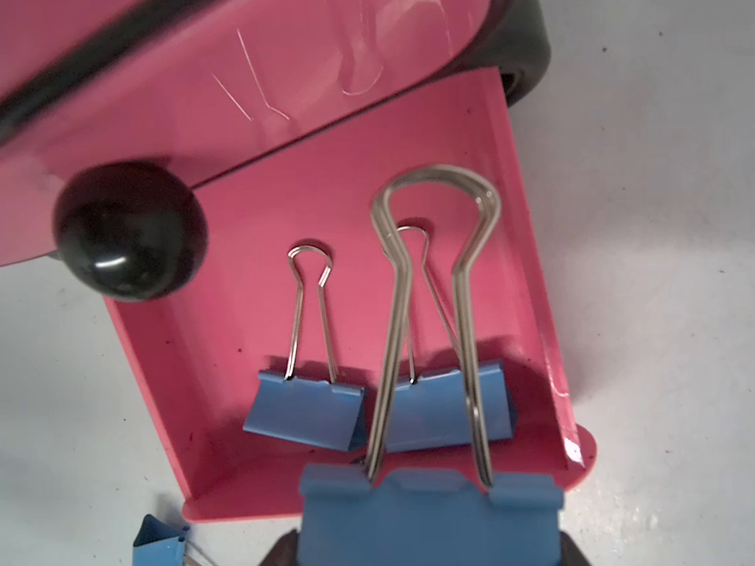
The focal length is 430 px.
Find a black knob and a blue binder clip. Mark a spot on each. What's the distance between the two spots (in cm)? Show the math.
Black knob: pixel (128, 215), depth ≈ 8.5 cm
Blue binder clip: pixel (305, 412), depth ≈ 18.1 cm
Gap across the image ≈ 5.8 cm
Depth gap = 18.1 − 8.5 = 9.6 cm
Straight-line distance = √(gap across the image² + depth gap²) = √(5.8² + 9.6²) = 11.2 cm
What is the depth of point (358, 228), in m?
0.167
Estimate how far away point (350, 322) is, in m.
0.178
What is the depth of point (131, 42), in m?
0.060
